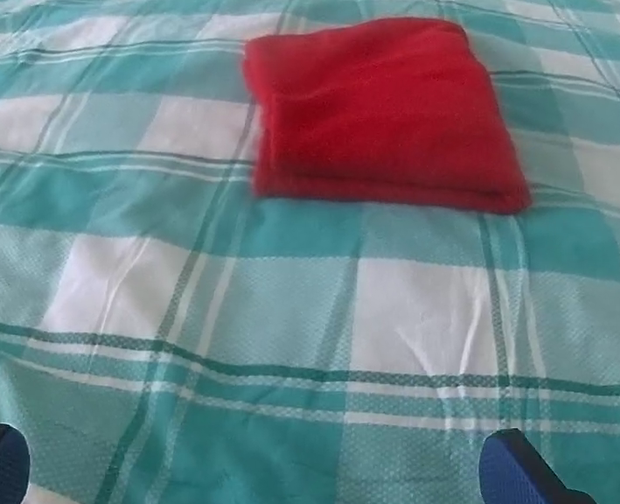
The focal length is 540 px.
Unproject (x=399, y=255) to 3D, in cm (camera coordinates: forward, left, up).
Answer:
(30.4, -5.1, -0.2)

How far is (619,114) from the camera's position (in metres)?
0.43

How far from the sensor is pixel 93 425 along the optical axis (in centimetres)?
21.5

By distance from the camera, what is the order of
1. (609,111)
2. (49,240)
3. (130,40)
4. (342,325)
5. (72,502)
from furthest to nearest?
(130,40) > (609,111) > (49,240) > (342,325) > (72,502)

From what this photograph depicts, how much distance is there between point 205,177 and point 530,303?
22.0 centimetres

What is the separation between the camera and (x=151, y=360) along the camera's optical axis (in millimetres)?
245

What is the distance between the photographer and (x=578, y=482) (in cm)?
20.3

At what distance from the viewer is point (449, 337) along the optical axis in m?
0.26

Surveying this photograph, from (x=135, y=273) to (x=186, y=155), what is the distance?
11.7cm

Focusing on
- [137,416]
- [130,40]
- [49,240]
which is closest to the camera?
[137,416]

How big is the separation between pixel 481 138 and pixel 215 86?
220mm

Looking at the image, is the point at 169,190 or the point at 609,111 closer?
the point at 169,190

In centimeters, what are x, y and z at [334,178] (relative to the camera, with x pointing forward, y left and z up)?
(33.5, -1.6, 4.5)

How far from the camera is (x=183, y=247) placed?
305mm

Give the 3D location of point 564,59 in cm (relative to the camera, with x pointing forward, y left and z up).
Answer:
(49.8, -27.1, 20.2)

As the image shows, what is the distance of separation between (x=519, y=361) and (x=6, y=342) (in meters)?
0.26

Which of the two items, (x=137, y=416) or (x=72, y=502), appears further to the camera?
(x=137, y=416)

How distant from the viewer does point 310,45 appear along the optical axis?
0.43 metres

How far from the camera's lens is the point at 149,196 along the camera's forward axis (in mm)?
337

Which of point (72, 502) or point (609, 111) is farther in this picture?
point (609, 111)

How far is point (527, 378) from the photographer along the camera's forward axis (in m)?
0.24

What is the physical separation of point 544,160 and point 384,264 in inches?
6.82

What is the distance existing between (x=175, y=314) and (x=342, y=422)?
0.335 feet
